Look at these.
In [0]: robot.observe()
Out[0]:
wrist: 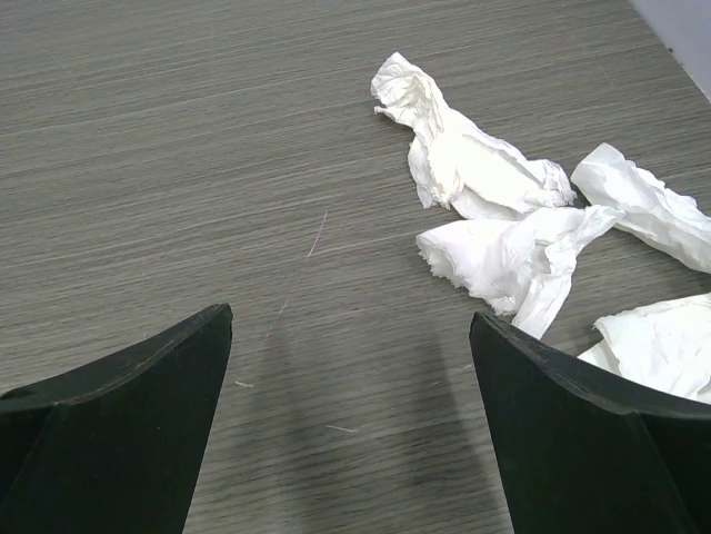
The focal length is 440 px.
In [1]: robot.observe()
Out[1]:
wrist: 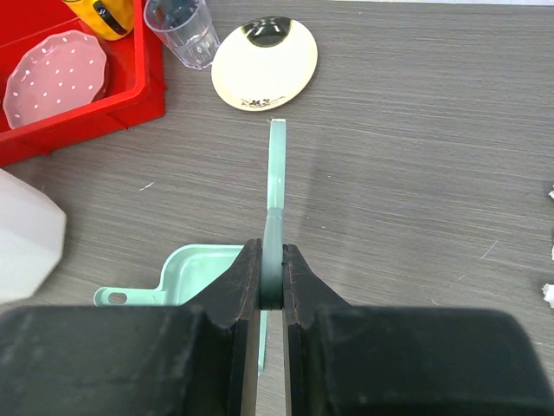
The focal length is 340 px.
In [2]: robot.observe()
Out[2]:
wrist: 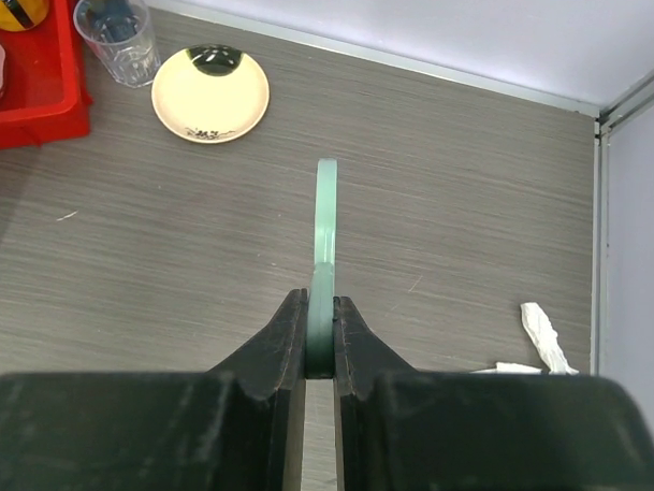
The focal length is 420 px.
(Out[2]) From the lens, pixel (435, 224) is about 55.0 centimetres away.
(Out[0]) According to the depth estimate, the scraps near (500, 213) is 21.8 centimetres from the camera.
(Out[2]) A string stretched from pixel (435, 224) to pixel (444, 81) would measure 22.4 centimetres.
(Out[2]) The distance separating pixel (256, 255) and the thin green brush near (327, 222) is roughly 38.8 centimetres.
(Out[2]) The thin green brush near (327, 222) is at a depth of 13.6 centimetres.
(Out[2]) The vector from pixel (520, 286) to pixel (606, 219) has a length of 17.4 centimetres.
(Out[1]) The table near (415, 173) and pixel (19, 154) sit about 57.8 centimetres from each other.
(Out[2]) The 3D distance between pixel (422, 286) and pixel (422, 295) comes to 1.2 centimetres.
